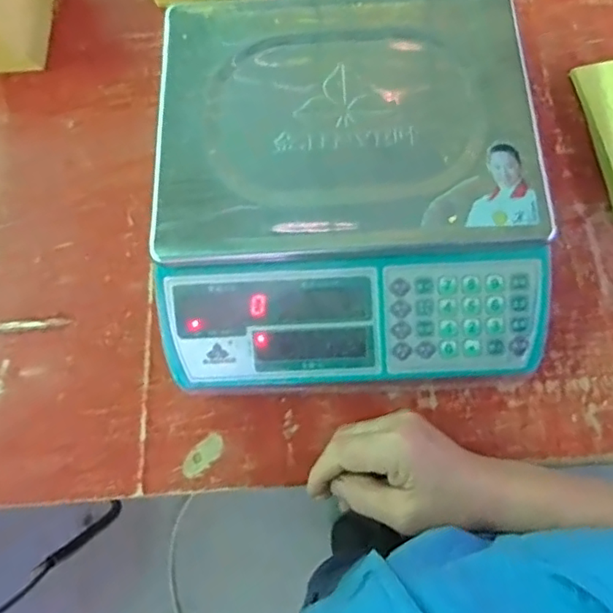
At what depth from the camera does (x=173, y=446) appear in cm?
51.0

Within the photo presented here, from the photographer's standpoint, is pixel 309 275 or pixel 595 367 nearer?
pixel 309 275

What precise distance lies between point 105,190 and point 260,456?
276 millimetres

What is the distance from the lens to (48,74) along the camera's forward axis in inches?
22.47

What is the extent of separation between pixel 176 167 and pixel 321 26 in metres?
0.17

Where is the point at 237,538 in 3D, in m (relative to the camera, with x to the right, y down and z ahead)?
(-0.140, 0.460, 1.352)

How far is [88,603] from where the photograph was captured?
1.29m

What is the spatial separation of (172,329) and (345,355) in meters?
0.13

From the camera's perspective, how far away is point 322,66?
43.7cm

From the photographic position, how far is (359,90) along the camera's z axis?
0.43 m

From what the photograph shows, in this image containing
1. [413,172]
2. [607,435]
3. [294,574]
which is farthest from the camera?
[294,574]

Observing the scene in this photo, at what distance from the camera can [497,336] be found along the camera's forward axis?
1.476ft

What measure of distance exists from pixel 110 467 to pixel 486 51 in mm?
452

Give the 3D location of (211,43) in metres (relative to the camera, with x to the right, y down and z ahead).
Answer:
(-0.079, -0.217, 0.444)

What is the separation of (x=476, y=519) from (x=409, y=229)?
0.637 feet

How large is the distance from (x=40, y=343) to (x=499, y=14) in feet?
1.58

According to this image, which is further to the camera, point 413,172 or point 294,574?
point 294,574

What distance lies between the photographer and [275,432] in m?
0.50

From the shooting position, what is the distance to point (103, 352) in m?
0.52

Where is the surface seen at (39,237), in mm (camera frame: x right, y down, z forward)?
(-246, -70, 547)

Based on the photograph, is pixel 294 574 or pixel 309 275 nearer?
pixel 309 275

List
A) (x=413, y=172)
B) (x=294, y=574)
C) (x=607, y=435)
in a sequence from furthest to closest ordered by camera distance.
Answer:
1. (x=294, y=574)
2. (x=607, y=435)
3. (x=413, y=172)

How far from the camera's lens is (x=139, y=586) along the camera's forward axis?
4.291ft
